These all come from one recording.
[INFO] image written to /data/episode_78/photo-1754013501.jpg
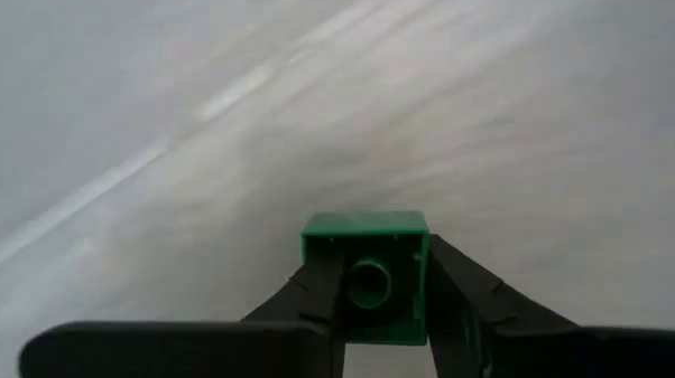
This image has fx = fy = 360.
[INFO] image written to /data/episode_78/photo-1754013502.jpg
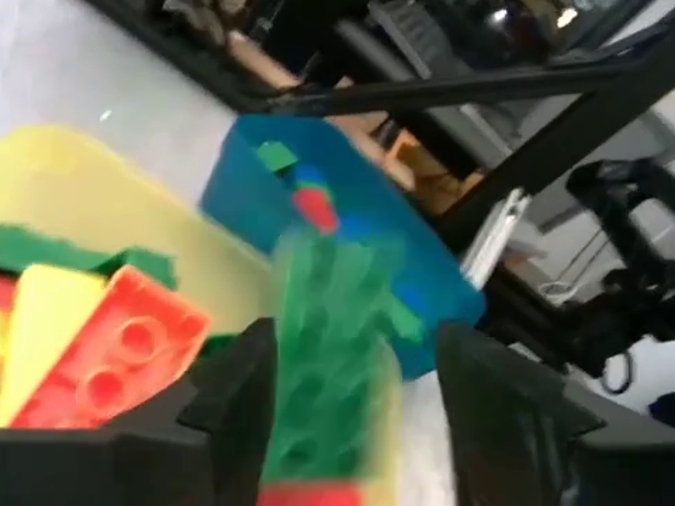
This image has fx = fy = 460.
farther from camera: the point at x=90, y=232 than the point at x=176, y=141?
Nope.

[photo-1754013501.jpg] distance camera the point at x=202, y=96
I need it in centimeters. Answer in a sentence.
That's 11.9 centimetres.

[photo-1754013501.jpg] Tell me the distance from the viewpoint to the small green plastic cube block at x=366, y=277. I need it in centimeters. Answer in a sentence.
The small green plastic cube block at x=366, y=277 sits about 9.4 centimetres away.

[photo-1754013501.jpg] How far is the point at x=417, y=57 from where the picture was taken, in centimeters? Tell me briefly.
Depth: 12.7 centimetres.

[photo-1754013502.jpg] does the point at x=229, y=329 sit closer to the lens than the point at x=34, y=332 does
Nope.

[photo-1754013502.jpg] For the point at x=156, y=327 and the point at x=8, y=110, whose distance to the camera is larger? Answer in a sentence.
The point at x=8, y=110 is deeper.

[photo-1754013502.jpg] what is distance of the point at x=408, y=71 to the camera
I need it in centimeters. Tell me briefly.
Approximately 66.1 centimetres.

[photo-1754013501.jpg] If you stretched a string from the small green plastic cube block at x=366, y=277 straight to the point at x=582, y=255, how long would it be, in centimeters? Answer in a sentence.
It comes to 10.0 centimetres.

